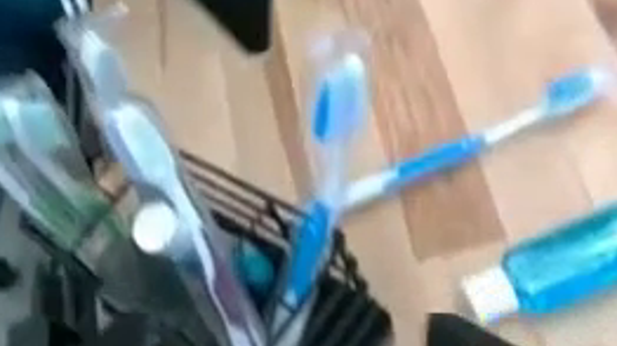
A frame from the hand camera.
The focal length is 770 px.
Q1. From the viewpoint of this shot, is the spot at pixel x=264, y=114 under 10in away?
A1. No

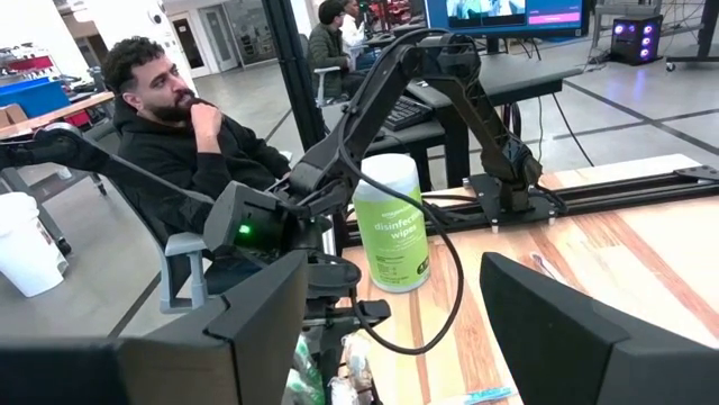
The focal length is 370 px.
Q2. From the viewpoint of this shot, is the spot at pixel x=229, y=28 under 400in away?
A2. Yes

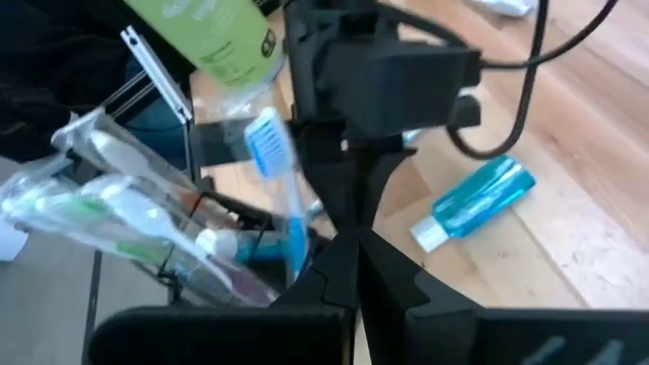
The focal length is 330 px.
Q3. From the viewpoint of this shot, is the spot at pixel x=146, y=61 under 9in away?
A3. No

